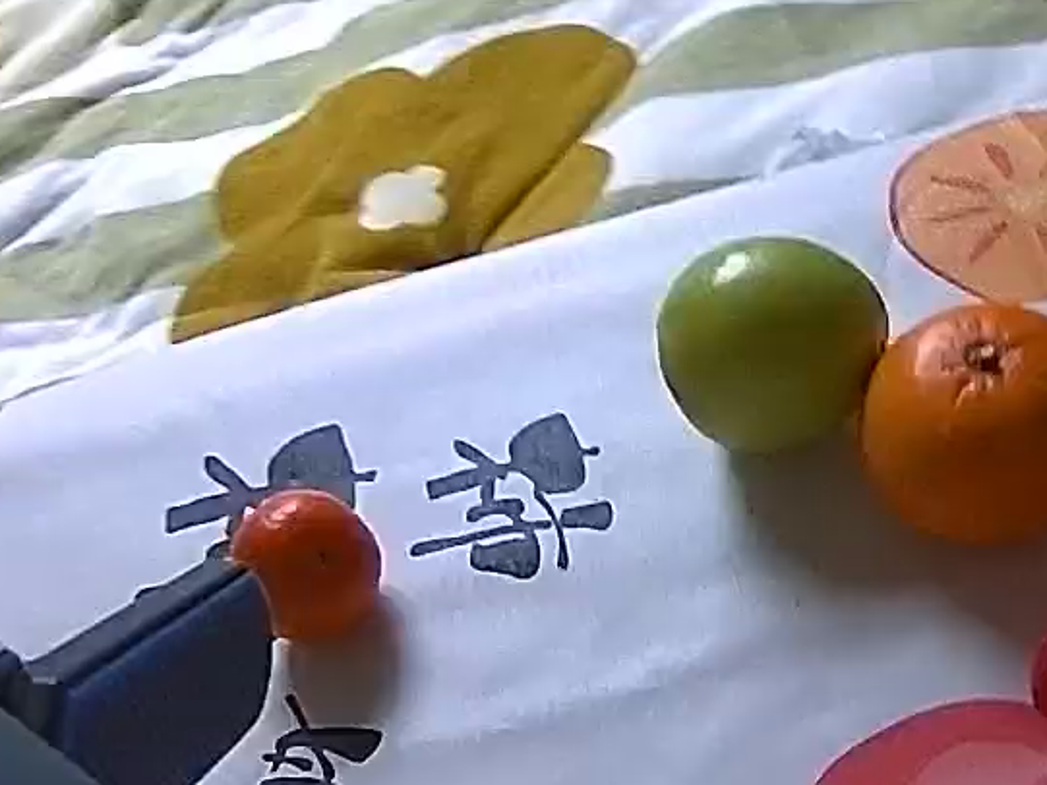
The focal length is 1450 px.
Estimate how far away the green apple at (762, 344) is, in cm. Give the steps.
True size ≈ 5.4 cm
Edge pixels: (714, 442), (813, 243)
Apparent size = √((813 - 714)² + (442 - 243)²) = 222 px
Depth = focal length · true size / apparent size = 1450 · 5.4 / 222 = 35.3 cm
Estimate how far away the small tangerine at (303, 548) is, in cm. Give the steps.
True size ≈ 4.3 cm
Edge pixels: (269, 491), (357, 639)
Apparent size = √((357 - 269)² + (639 - 491)²) = 172 px
Depth = focal length · true size / apparent size = 1450 · 4.3 / 172 = 36.2 cm
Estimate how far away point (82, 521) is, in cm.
38.7
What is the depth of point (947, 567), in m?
0.333
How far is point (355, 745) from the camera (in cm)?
32.1
